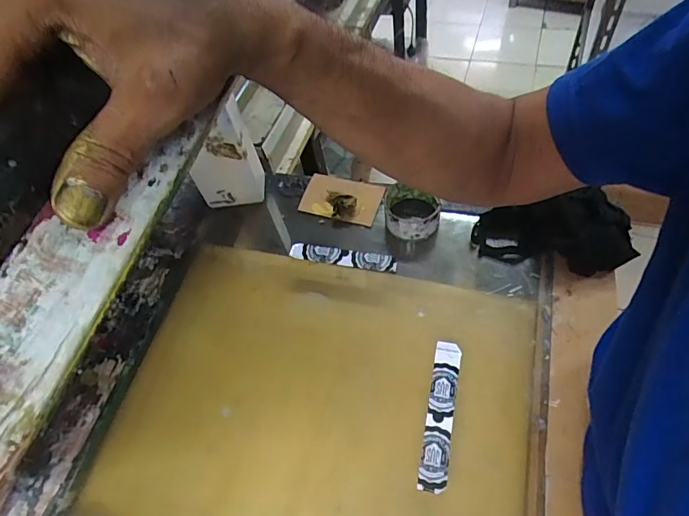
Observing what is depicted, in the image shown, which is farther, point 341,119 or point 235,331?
point 235,331

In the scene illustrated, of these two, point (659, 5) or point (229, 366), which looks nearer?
point (229, 366)

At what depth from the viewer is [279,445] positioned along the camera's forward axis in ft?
1.79

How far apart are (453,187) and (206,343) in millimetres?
438

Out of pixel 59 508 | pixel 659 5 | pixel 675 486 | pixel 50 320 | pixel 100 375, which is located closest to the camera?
pixel 50 320

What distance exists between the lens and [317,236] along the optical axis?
2.248 ft

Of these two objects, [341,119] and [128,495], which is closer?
[341,119]

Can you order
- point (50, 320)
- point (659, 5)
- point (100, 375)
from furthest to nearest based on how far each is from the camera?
point (659, 5) → point (100, 375) → point (50, 320)

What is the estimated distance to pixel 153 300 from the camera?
0.64 m

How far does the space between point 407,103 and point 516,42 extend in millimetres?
2122

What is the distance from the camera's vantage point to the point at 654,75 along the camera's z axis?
0.25 metres

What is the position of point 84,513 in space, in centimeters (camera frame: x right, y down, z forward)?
(-29.9, 29.4, 50.5)

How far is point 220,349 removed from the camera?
614mm

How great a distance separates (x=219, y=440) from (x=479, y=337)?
35.7 cm

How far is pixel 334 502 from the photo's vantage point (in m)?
0.51

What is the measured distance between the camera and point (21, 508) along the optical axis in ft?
1.68

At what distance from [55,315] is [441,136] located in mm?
237

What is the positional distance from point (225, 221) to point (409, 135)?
492 millimetres

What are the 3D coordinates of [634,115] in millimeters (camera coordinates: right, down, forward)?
(170, -83, 258)

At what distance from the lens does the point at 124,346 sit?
60.2cm

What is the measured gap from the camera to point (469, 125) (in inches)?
11.92

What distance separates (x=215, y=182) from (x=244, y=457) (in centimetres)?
38.7

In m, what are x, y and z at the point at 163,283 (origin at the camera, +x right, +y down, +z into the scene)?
(-0.269, 0.039, 0.654)
